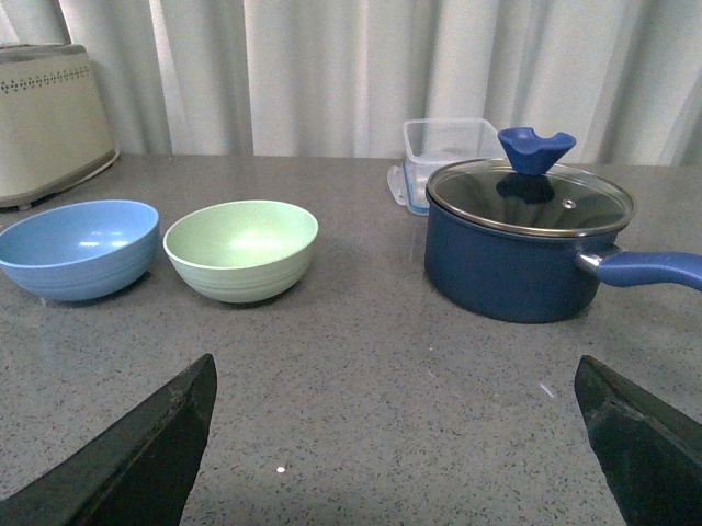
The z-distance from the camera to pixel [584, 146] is 29.5 inches.
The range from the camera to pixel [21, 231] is 16.0 inches.
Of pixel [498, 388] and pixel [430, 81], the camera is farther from pixel [430, 81].
